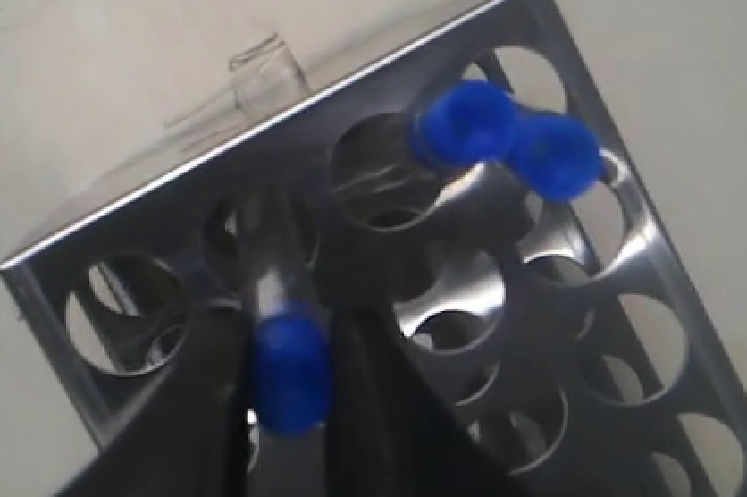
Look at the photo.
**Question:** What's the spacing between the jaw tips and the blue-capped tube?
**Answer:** 0.3 in

